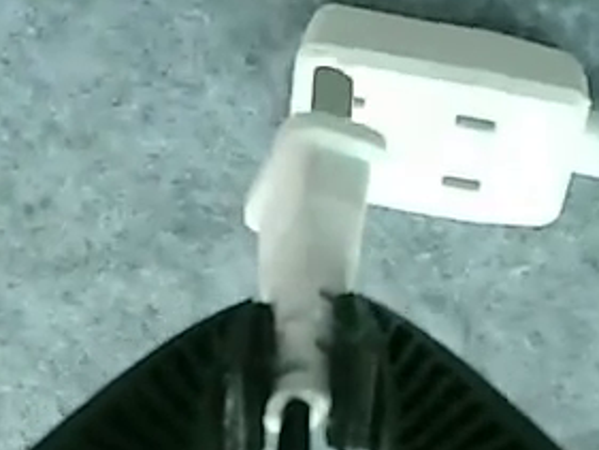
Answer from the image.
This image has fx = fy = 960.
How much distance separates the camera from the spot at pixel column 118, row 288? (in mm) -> Approximately 207 mm
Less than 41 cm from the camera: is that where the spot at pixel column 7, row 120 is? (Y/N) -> Y
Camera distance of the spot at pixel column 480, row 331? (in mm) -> Approximately 202 mm
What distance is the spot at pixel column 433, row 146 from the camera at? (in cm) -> Approximately 16.5 cm
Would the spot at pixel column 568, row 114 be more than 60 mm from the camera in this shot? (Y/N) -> Y
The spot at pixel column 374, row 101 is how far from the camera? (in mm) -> Approximately 158 mm
